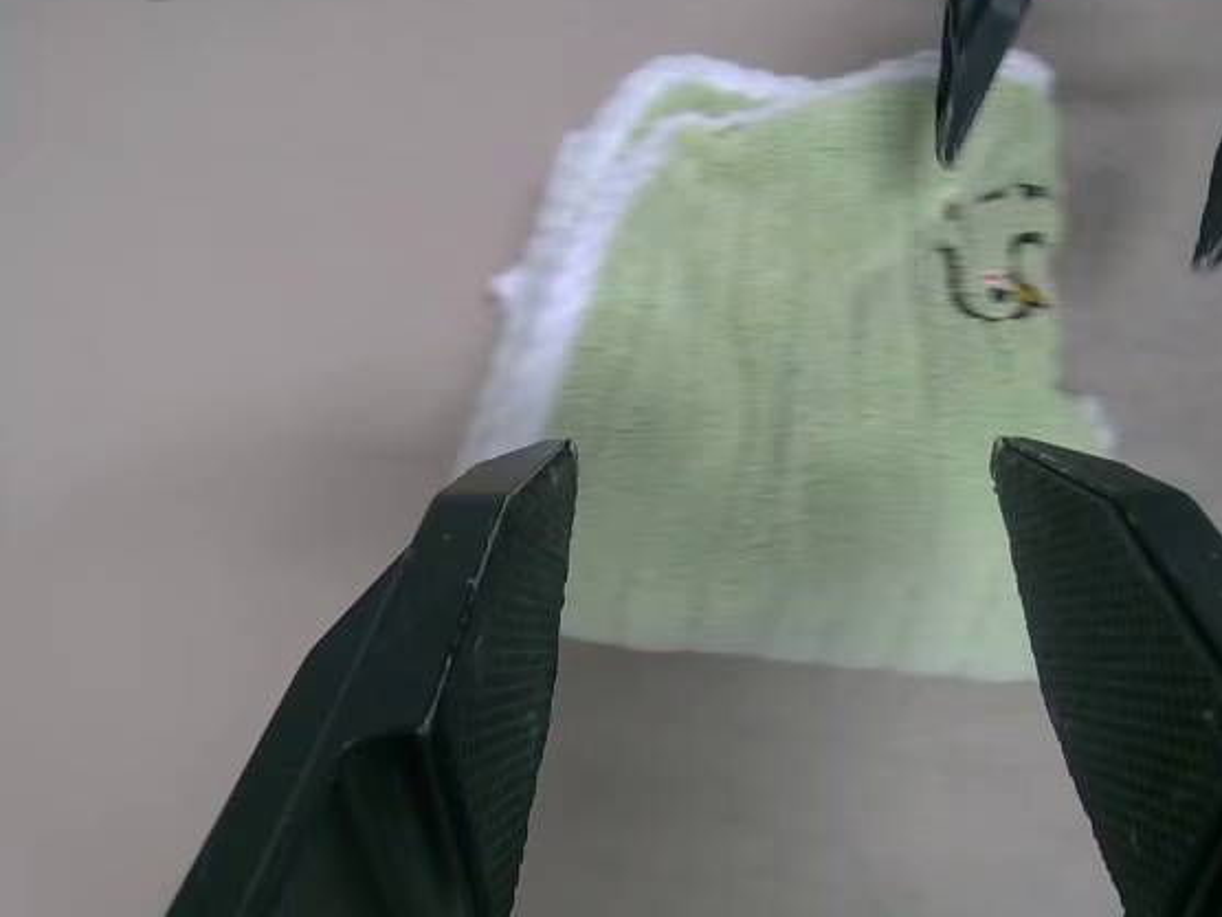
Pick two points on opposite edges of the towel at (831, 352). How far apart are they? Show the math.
Actual size ≈ 12.9 cm
Endpoints: (503, 326), (1058, 371)
Size in the image = √((1058 - 503)² + (371 - 326)²) = 557 px
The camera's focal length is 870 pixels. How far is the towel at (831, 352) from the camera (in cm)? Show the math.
Distance = focal length · actual size / size in the image = 870 · 12.9 / 557 = 20.1 cm
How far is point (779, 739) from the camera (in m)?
0.153
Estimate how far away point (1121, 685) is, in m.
0.074
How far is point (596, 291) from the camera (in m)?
0.207
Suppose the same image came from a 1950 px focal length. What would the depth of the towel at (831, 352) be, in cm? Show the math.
Distance = focal length · actual size / size in the image = 1950 · 12.9 / 557 = 45.2 cm
